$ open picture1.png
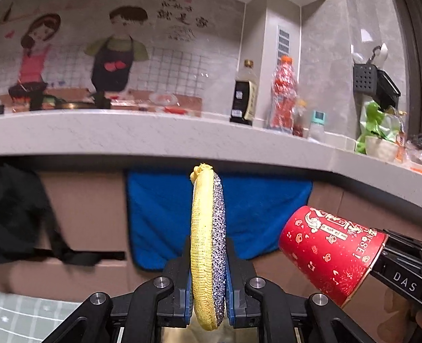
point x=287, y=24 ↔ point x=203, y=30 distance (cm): 37.4
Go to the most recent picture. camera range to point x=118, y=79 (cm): 70.4
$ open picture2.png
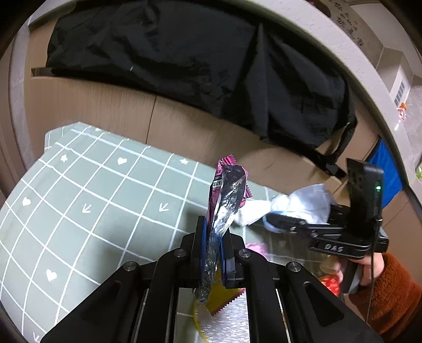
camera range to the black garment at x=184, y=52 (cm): 16.4
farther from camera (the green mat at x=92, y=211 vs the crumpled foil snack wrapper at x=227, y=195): green mat
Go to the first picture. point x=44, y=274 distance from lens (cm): 24.0
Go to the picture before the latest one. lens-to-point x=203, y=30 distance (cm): 76.6
